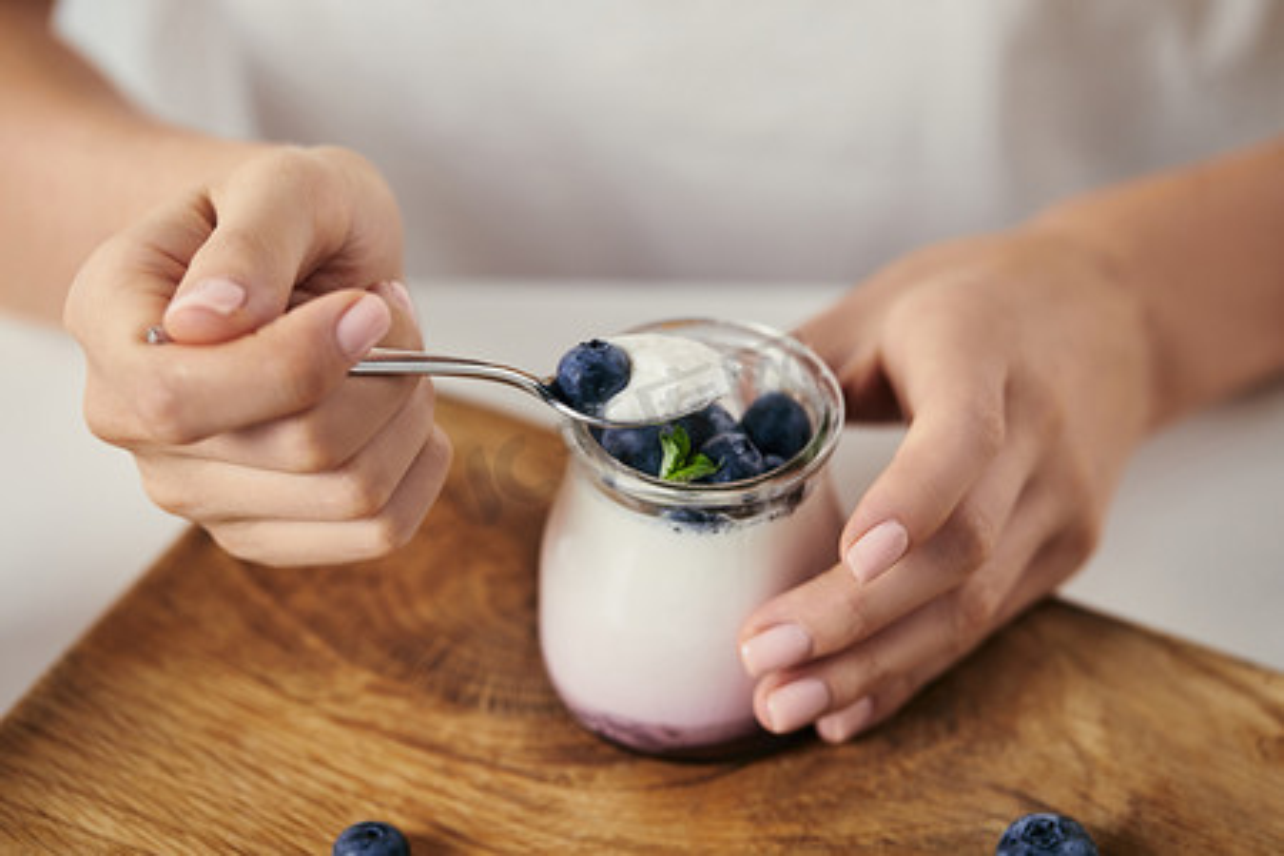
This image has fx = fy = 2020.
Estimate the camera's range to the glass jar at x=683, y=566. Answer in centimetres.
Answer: About 39.4 centimetres.
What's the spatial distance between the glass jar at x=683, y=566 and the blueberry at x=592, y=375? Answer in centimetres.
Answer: Close to 4.3 centimetres.
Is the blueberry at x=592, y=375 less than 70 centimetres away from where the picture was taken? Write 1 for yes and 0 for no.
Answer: 1
